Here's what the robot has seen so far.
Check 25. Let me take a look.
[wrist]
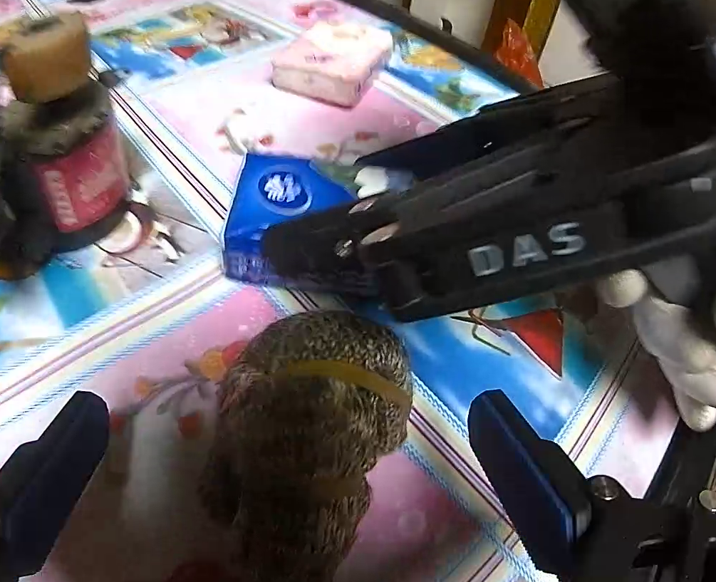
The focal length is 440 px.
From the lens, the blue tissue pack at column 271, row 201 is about 15 centimetres away.
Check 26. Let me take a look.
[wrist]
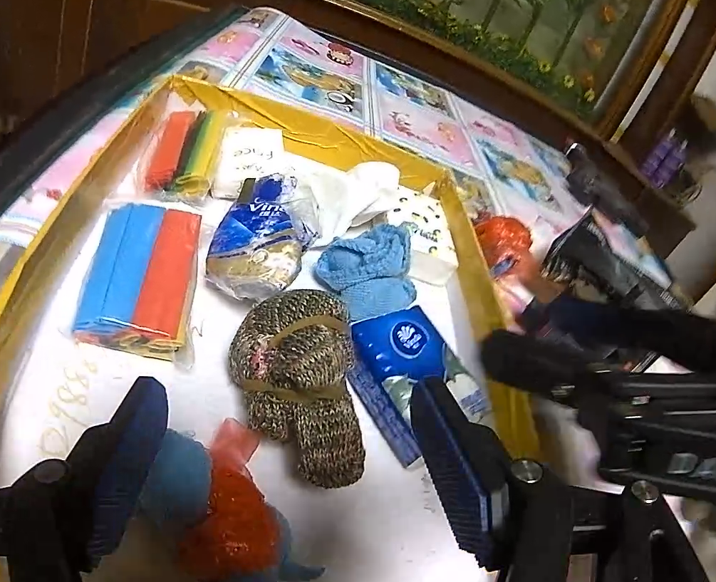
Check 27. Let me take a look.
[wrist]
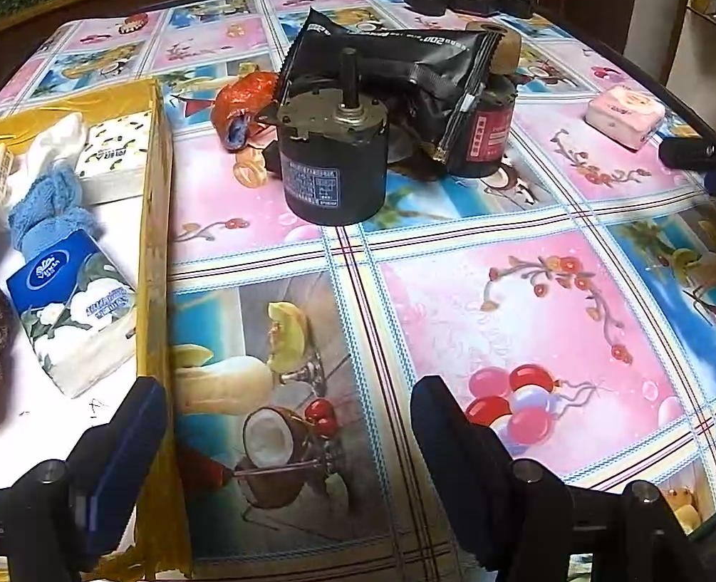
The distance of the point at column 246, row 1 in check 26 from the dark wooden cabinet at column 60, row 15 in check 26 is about 61 centimetres.
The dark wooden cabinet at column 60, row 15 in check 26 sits 93 centimetres from the camera.
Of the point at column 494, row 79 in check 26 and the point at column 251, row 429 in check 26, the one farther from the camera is the point at column 494, row 79 in check 26.
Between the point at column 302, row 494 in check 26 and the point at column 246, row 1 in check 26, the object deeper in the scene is the point at column 246, row 1 in check 26.
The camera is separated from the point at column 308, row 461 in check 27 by 15 centimetres.
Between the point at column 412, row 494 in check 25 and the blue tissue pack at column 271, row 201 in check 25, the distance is 11 centimetres.
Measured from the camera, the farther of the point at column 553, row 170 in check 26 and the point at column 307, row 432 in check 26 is the point at column 553, row 170 in check 26.
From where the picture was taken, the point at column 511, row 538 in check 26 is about 7 centimetres away.
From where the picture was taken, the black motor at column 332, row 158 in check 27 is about 20 centimetres away.
